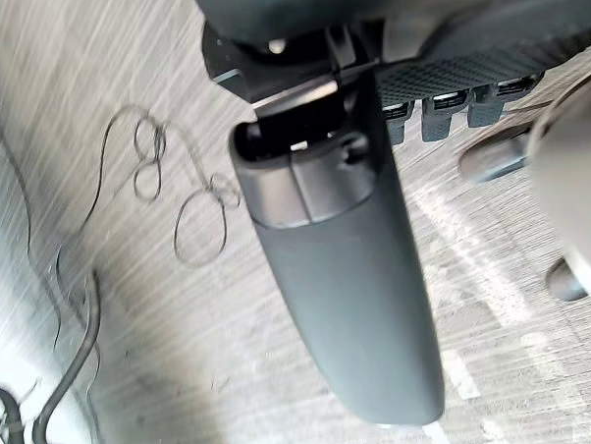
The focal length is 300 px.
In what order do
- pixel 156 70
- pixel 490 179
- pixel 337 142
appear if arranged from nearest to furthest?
1. pixel 337 142
2. pixel 490 179
3. pixel 156 70

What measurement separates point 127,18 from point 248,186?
0.98m

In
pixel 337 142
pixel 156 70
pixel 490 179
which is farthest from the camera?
pixel 156 70

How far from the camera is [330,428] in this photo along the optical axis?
0.83 metres

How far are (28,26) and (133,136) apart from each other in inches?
19.07

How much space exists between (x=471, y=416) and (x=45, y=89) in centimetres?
143.4

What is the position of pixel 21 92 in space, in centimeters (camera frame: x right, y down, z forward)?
(-85.7, -40.3, 94.5)

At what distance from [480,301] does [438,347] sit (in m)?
0.62

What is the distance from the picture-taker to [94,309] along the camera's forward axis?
1010mm

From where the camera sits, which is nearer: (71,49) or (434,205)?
(434,205)

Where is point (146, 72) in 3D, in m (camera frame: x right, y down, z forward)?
(-0.387, -0.390, 0.795)

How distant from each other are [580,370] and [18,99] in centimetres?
161.5

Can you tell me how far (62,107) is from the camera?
2.978 feet

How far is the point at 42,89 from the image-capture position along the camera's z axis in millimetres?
918

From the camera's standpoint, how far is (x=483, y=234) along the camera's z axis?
0.54m

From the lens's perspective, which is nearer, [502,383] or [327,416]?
[502,383]

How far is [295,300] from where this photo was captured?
6.2cm

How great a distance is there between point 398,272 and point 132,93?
960mm

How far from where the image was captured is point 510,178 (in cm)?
50.5

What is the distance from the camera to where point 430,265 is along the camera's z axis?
1.943 ft

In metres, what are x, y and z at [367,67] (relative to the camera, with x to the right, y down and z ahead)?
(0.012, -0.026, 0.050)

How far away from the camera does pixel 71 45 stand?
2.809 ft
